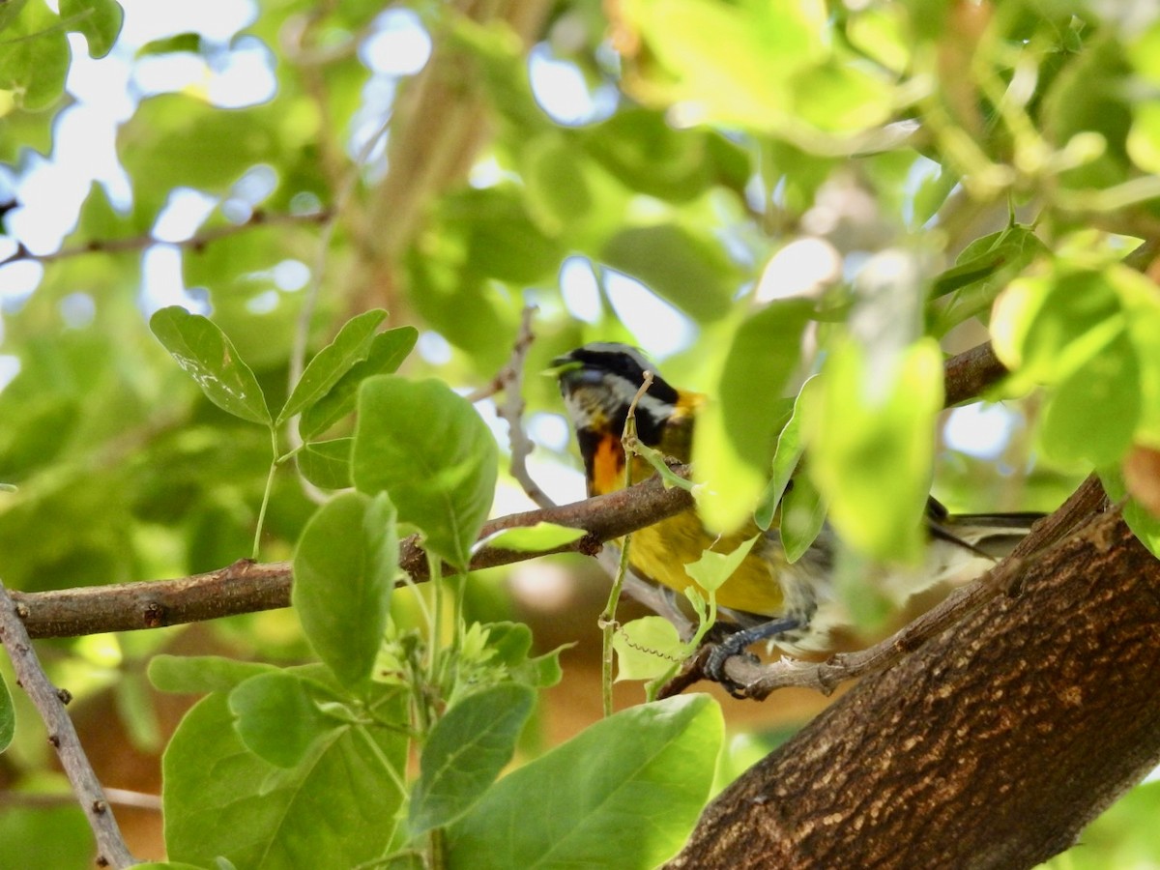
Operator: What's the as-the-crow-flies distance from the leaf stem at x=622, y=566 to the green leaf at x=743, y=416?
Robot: 0.135 m
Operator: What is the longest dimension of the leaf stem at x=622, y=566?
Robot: 0.100 m
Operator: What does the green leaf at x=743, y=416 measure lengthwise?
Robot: 0.052 m
